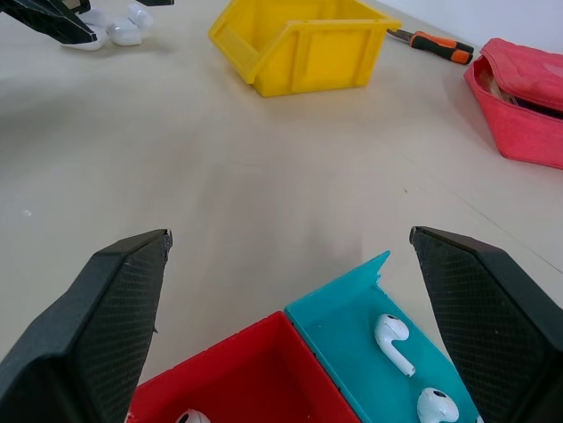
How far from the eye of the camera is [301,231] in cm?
25.2

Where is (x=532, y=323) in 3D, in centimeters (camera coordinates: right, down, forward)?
(4.2, 1.9, 5.9)

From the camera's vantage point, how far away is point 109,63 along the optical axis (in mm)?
390

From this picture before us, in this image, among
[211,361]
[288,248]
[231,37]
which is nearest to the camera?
[211,361]

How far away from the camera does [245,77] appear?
364 mm

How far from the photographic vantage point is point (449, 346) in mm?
82

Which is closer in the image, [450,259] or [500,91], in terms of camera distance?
[450,259]

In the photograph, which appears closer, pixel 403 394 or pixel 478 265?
pixel 478 265

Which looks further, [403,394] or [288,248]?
[288,248]

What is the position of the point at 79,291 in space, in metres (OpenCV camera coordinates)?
(-0.037, 0.015, 0.063)

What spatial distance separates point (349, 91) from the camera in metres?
0.43

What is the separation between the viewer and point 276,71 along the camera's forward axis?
14.18 inches

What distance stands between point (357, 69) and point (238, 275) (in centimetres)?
31.0

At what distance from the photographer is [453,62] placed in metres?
0.56

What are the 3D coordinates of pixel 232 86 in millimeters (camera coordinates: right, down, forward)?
(-55, -140, 392)

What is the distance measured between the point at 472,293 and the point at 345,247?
176mm

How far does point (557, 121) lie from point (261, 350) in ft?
1.21

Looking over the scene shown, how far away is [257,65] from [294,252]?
0.675ft

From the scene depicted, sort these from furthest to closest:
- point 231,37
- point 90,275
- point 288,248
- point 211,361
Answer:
1. point 231,37
2. point 288,248
3. point 211,361
4. point 90,275

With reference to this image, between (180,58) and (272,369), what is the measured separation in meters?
0.39

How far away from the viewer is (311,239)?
248mm

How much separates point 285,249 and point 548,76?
14.37 inches

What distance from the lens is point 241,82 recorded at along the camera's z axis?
40.2 centimetres
